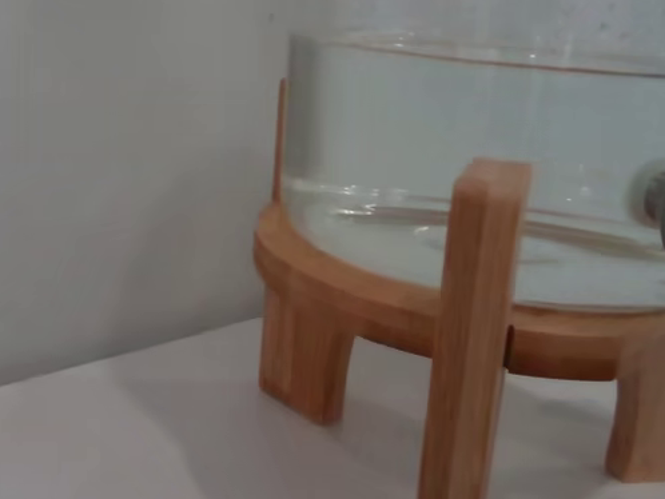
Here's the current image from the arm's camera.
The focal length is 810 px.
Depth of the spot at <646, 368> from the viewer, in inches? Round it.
12 inches
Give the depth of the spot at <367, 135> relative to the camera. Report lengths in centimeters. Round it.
24 centimeters
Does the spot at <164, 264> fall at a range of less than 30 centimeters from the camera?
no
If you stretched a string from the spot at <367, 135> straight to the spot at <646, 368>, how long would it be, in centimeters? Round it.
15 centimeters
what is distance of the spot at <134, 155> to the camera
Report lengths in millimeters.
375 millimeters
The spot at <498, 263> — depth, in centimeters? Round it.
18 centimeters
